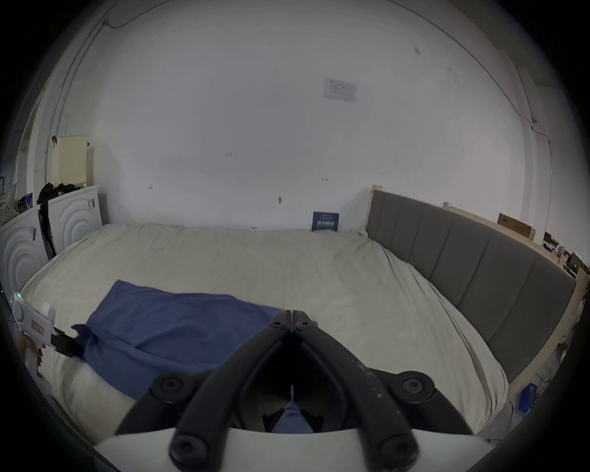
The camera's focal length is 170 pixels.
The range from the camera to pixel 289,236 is 97.3 centimeters.
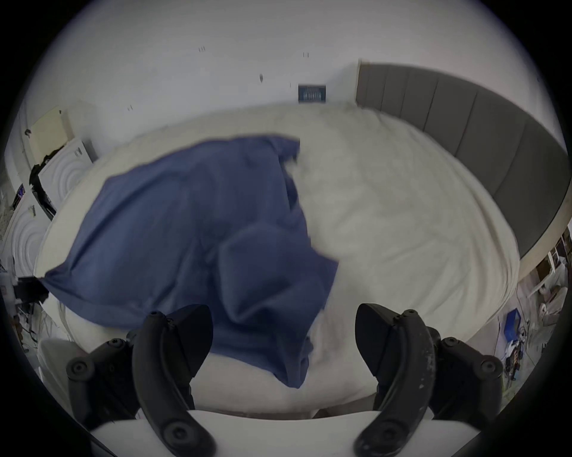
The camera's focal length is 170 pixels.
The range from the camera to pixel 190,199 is 26.2 centimeters.
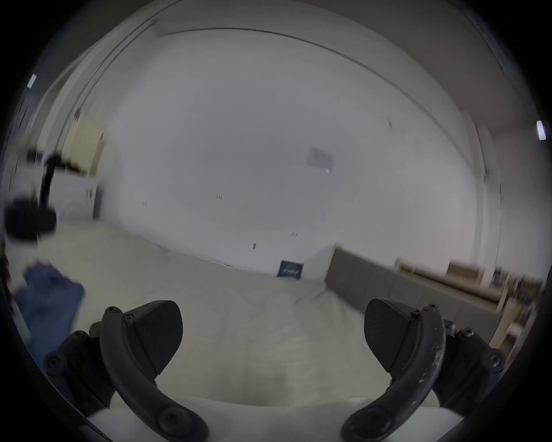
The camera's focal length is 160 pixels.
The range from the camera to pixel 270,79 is 112.4 centimeters.
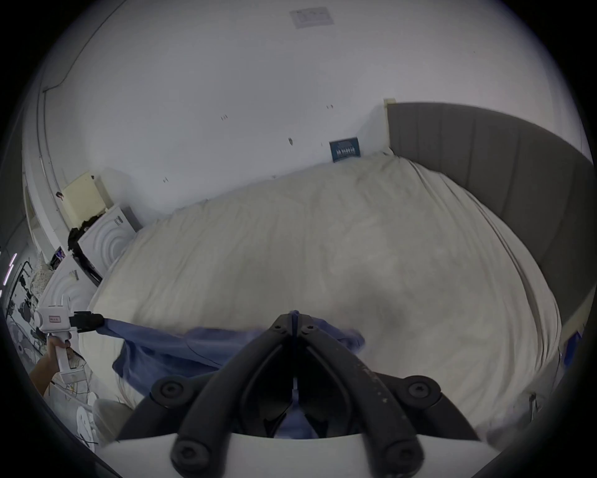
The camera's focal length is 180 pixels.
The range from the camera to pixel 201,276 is 45.4 centimeters.
